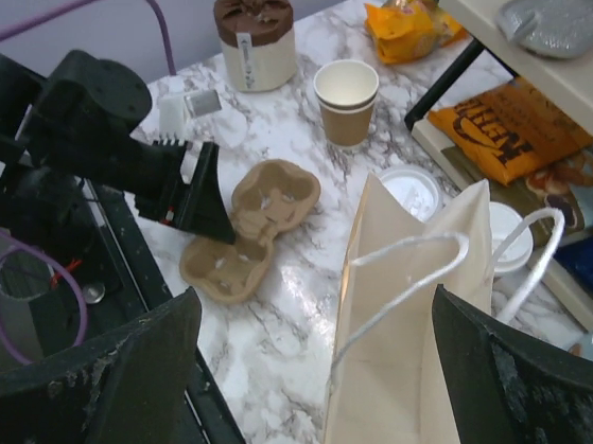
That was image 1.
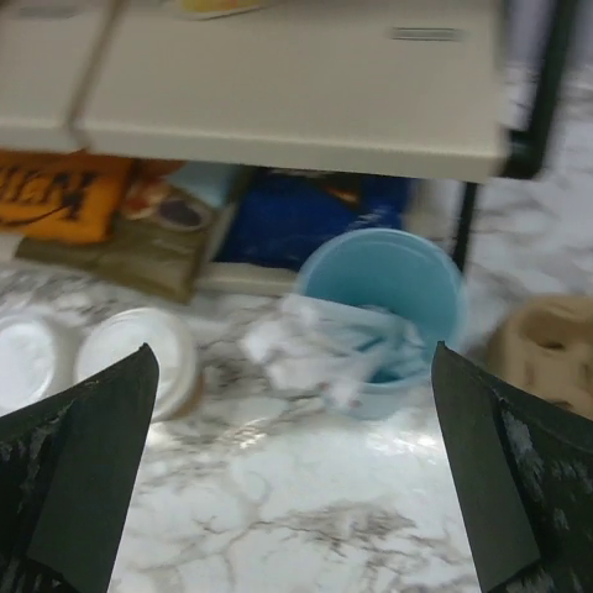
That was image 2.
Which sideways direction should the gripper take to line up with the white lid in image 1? right
